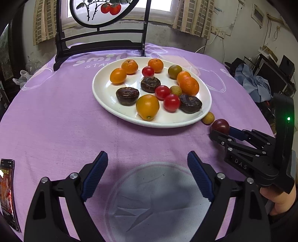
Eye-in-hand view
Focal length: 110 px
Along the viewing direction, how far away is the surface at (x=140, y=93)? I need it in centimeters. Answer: 23.3
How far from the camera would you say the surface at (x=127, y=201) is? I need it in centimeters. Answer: 11.7
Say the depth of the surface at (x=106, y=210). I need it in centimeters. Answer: 10.5
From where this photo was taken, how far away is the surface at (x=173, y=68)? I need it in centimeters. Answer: 27.1
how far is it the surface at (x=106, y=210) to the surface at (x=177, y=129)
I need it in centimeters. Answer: 16.9
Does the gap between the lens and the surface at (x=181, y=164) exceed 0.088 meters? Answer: yes
